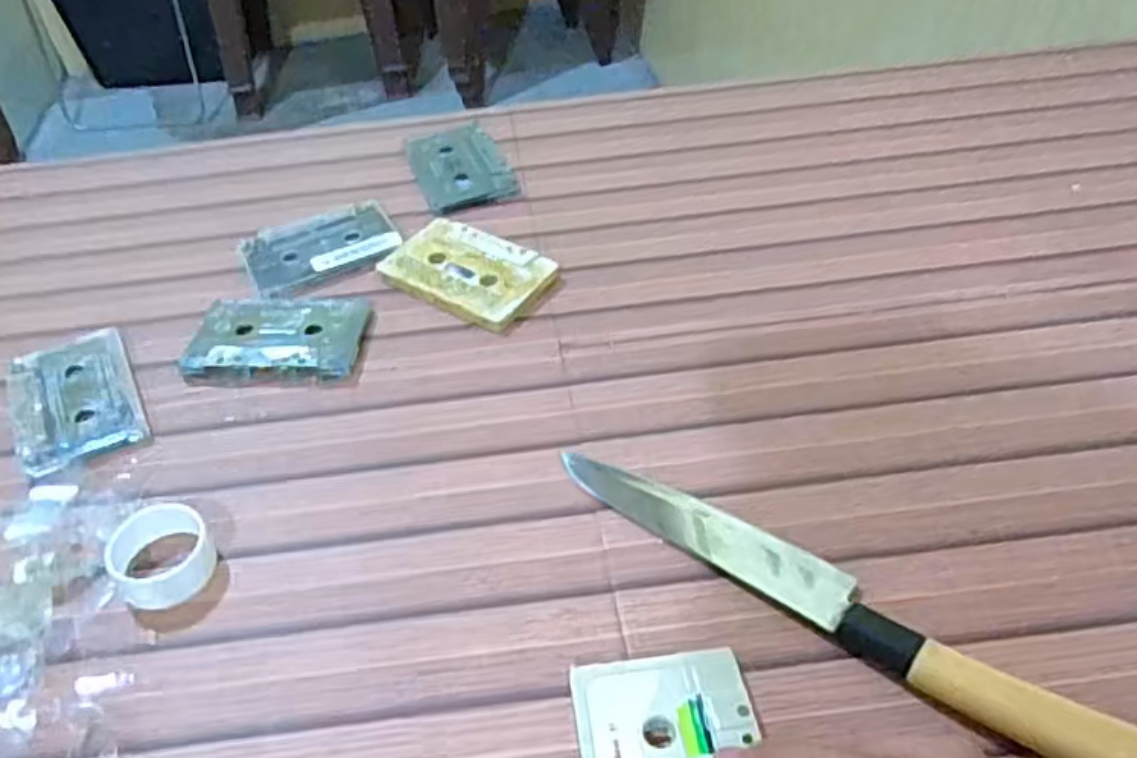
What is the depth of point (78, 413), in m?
0.47
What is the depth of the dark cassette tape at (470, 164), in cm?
62.9
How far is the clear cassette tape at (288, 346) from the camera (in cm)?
49.9
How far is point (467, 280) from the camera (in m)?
0.53
